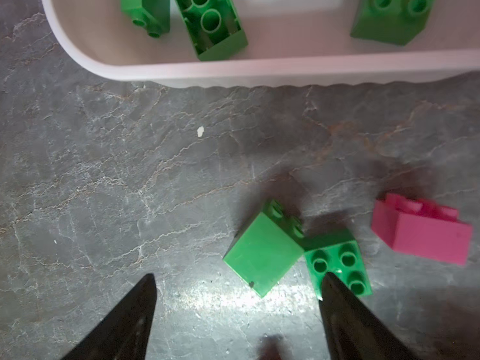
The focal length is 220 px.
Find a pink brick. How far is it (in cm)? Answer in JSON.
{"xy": [423, 232], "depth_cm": 10.8}
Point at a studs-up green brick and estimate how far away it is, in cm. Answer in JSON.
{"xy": [337, 260], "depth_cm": 12.9}
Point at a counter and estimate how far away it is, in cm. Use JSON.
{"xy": [97, 194], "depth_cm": 18.7}
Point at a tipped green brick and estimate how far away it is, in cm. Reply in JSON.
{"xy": [263, 248], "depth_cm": 12.7}
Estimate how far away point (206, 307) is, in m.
0.171
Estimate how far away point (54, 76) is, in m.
0.190
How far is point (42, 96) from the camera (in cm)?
19.4
